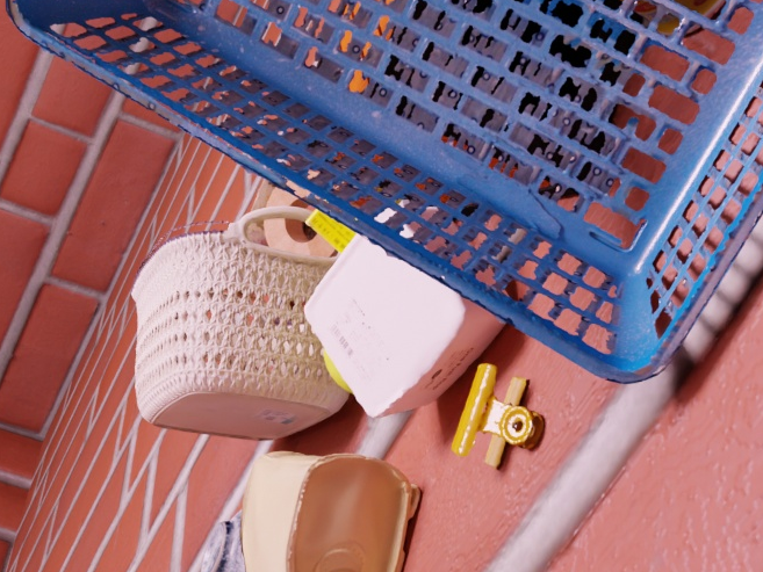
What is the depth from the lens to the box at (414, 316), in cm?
67.3
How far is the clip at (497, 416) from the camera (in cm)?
57.2
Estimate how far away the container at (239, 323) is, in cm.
88.4
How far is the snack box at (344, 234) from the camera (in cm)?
75.3
